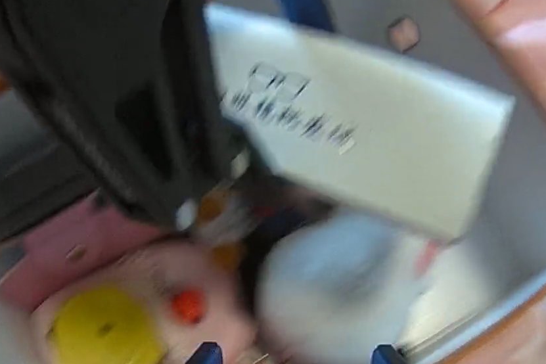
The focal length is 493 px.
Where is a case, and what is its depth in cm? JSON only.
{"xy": [373, 125], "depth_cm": 15.7}
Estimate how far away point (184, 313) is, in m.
0.263
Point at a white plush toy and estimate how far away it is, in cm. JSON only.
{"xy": [333, 296], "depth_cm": 23.6}
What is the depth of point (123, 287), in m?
0.252
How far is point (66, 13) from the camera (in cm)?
7.1
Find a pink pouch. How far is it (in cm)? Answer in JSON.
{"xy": [65, 257], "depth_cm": 23.1}
